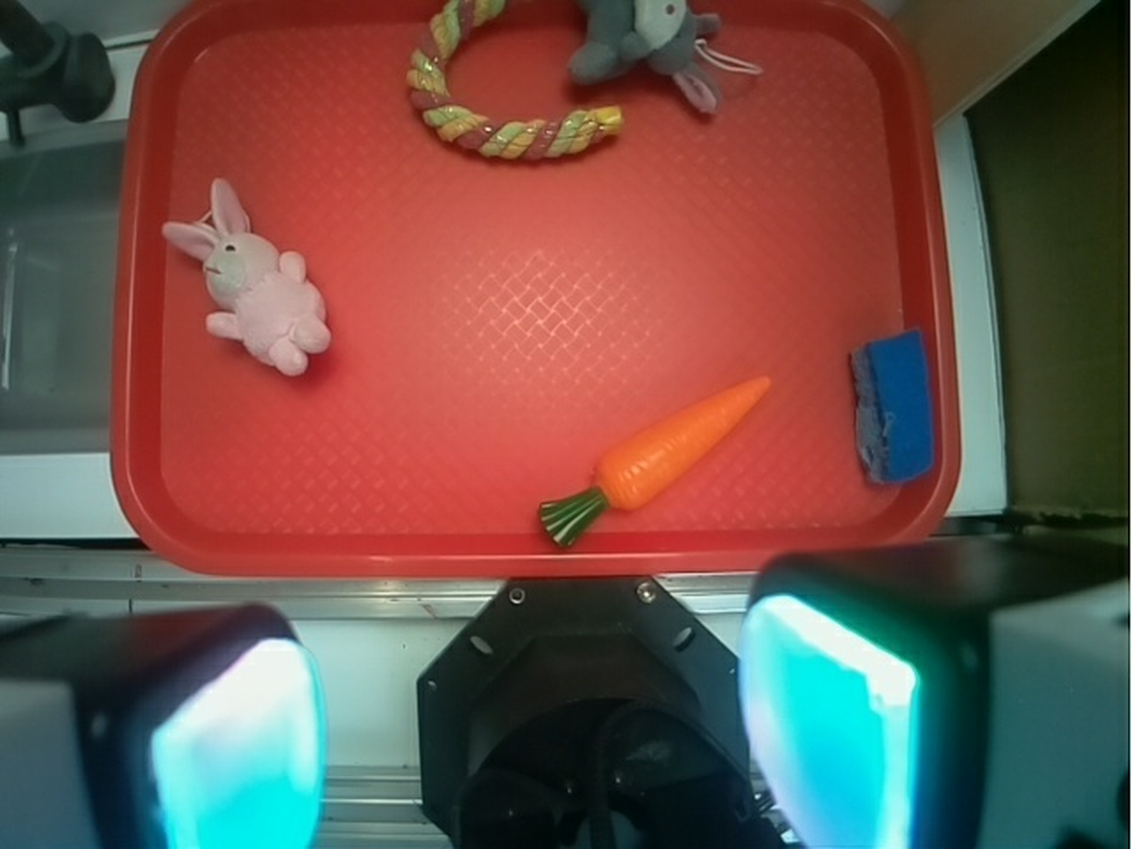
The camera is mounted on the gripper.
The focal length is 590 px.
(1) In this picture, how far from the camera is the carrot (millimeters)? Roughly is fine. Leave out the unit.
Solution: 263
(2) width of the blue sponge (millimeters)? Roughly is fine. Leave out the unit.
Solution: 33
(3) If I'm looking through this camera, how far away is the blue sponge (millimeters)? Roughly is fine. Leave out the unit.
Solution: 262
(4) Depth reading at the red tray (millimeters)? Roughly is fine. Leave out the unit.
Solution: 280
